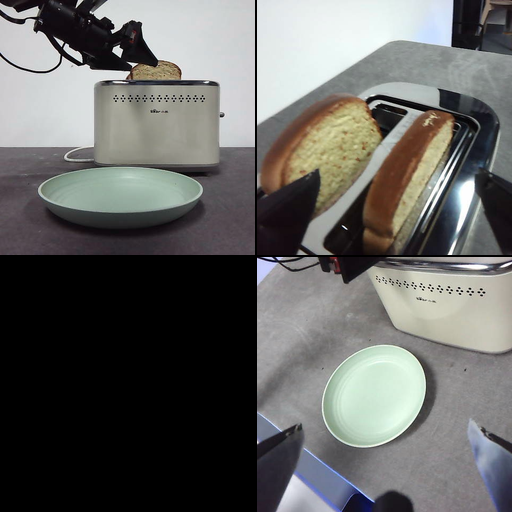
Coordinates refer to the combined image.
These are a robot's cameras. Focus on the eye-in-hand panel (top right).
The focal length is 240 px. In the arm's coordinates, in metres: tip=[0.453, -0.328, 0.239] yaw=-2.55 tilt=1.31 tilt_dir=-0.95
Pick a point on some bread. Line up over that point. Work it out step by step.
Bread: pixel (408, 170)
Going straight down, the gripper lands at: (398, 176)
Offset right in the image ≈ 0.007 m
Offset up in the image ≈ 0.003 m
Image right, in the arm's axes = (cos(yaw), sin(yaw)) = (cos(-2.55), sin(-2.55)) = (-0.830, -0.558)
Image up, in the arm's axes = (-sin(yaw), cos(yaw)) = (0.558, -0.830)
Move = offset right · image right + offset up · image up = 0.007 · (-0.830, -0.558) + 0.003 · (0.558, -0.830) = (-0.004, -0.006) m
New position = tip + move = (0.453, -0.328) + (-0.004, -0.006) = (0.449, -0.334) m
Length of the move = √((-0.004)² + (-0.006)²) = 0.007 m
Lined up already (within 0.02 m)? 0.007 < 0.02, so yes
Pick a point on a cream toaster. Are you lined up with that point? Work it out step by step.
Cream toaster: pixel (474, 160)
Going straight down, the gripper lands at: (398, 176)
Offset right in the image ≈ 0.055 m
Offset up in the image ≈ 0.043 m
Image right, in the arm's axes = (cos(yaw), sin(yaw)) = (cos(-2.55), sin(-2.55)) = (-0.830, -0.558)
Image up, in the arm's axes = (-sin(yaw), cos(yaw)) = (0.558, -0.830)
Move = offset right · image right + offset up · image up = 0.055 · (-0.830, -0.558) + 0.043 · (0.558, -0.830) = (-0.022, -0.066) m
New position = tip + move = (0.453, -0.328) + (-0.022, -0.066) = (0.431, -0.394) m
Length of the move = √((-0.022)² + (-0.066)²) = 0.070 m
Lined up (within 0.02 m)? 0.070 ≥ 0.02, so no
